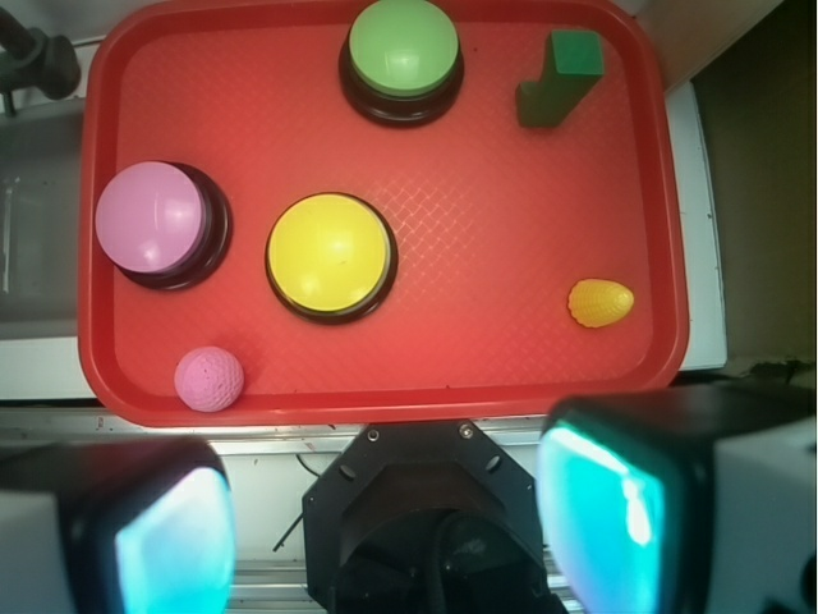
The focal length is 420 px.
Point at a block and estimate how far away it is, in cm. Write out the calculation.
Pixel: (560, 81)
Edges: (532, 127), (590, 31)
Size in pixels = √((590 - 532)² + (127 - 31)²) = 112 px
Real size ≈ 6.9 cm
Distance from the camera = focal length × real size / size in pixels = 420 × 6.9 / 112 = 25.9 cm
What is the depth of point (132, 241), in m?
0.255
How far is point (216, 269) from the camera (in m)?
0.287
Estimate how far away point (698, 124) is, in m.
0.307
